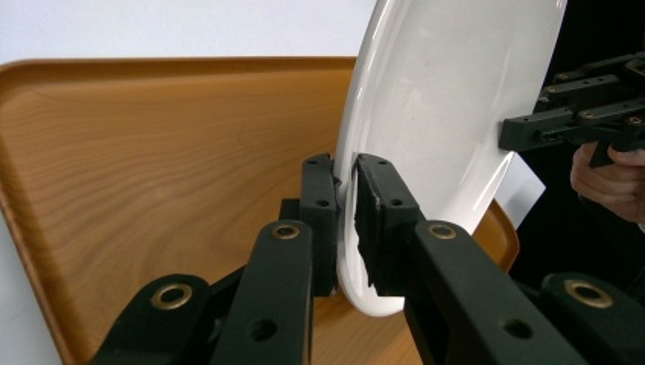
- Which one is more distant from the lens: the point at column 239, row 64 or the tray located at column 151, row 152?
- The point at column 239, row 64.
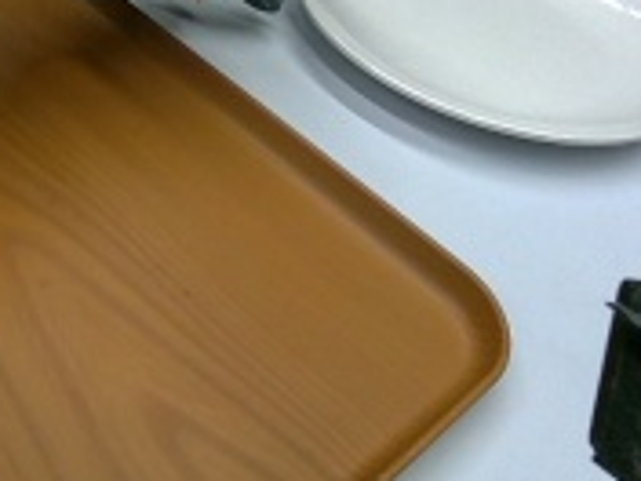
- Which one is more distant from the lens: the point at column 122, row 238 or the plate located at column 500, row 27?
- The plate located at column 500, row 27.
